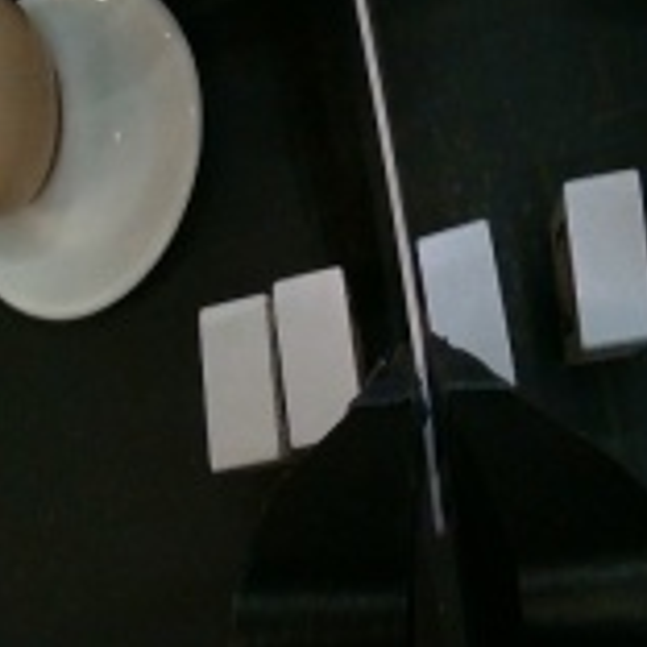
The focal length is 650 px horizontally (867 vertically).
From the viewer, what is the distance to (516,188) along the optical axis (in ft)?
0.751

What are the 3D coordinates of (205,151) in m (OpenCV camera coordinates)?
(-0.046, -0.051, 0.262)

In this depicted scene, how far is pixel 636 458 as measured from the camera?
0.208 m

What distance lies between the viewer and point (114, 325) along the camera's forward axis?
0.263 meters

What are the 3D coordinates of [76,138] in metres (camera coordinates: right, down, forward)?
(-0.099, -0.056, 0.273)

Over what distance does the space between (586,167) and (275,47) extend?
12.5 centimetres

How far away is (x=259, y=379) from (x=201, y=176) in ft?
0.275

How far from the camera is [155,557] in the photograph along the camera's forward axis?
0.812 feet

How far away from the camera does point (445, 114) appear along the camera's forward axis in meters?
0.239

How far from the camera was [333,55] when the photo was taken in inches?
9.96

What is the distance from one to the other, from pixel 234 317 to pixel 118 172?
3.50 inches

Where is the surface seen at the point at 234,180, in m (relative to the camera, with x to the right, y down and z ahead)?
(-0.034, -0.042, 0.258)

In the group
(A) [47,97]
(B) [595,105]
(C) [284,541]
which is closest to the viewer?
(C) [284,541]

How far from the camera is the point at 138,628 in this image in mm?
246

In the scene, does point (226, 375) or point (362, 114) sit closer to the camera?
point (226, 375)

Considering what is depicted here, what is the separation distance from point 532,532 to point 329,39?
0.681 feet

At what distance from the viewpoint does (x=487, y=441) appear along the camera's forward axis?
0.095 meters

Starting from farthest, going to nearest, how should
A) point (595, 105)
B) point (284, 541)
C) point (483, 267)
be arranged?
point (595, 105) > point (483, 267) > point (284, 541)

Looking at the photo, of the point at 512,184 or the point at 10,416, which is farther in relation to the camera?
the point at 10,416

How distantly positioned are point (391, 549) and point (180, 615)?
18.7 centimetres

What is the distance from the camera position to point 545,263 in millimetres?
223

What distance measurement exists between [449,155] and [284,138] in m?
0.065
